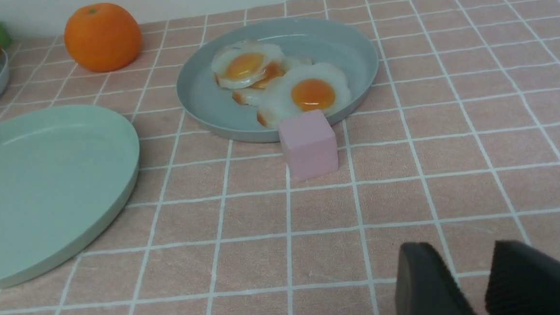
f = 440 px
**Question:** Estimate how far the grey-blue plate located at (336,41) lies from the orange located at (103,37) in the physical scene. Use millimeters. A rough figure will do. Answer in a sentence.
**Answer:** That's roughly 236 millimeters.

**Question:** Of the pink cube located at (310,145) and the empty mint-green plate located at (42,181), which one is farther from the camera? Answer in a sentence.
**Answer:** The empty mint-green plate lies farther out.

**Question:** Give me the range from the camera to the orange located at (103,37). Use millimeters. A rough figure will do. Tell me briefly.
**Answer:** Estimated at 451 millimeters.

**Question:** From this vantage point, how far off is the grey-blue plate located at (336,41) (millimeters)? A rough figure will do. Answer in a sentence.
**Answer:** That's 449 millimeters.

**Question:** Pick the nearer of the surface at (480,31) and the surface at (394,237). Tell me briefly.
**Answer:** Should be the surface at (394,237).

